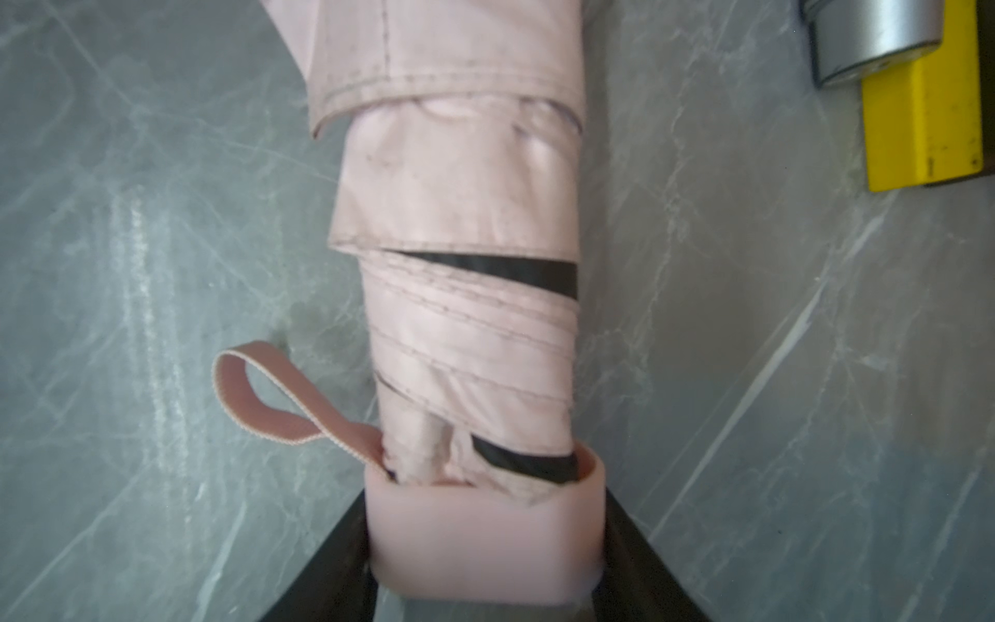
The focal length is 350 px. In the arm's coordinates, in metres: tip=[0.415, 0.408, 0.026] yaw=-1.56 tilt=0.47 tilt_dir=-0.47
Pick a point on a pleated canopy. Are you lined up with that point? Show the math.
Pleated canopy: pixel (469, 334)
Where the gripper would land: (482, 485)
Gap right in the image ~ -0.012 m
Gap up in the image ~ 0.048 m
Image right, in the arm's axes = (cos(yaw), sin(yaw)) = (cos(-1.56), sin(-1.56)) = (0.011, -1.000)
Image up, in the arm's axes = (-sin(yaw), cos(yaw)) = (1.000, 0.011)
Move = gap right * image right + gap up * image up = -0.012 * (0.011, -1.000) + 0.048 * (1.000, 0.011) = (0.048, 0.013) m
Target = tip + move = (0.415, 0.408) + (0.048, 0.013) = (0.463, 0.421) m
Distance to move = sqrt(0.048**2 + 0.013**2) = 0.050 m
Lined up (within 0.02 m)? 0.050 >= 0.02, so no
